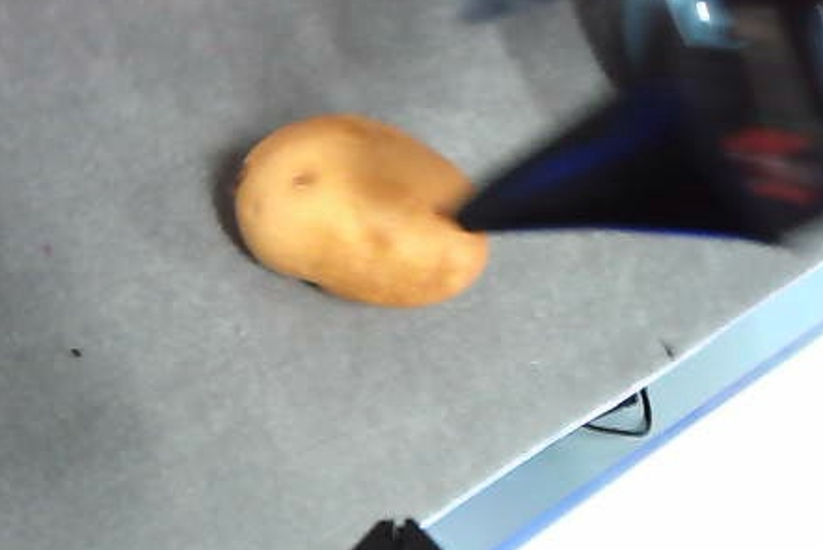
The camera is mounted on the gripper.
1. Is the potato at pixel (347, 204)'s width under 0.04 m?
no
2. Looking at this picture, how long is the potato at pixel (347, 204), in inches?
3.6 in
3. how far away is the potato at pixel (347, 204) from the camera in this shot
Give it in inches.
11.0 in
